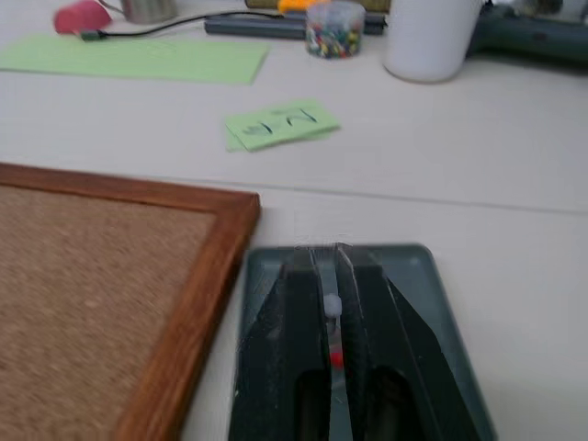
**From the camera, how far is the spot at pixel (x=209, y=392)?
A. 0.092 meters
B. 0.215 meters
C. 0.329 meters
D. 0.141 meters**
D.

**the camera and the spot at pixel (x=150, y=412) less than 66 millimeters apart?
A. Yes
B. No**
B.

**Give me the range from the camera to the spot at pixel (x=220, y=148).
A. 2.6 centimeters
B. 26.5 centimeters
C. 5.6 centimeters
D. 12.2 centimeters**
B.

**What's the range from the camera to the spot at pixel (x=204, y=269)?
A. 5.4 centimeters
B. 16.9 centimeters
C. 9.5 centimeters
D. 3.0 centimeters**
B.

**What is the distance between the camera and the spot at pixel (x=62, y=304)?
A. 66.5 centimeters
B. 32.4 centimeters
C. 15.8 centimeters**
C.

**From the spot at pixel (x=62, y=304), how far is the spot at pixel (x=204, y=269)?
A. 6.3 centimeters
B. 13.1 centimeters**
A.

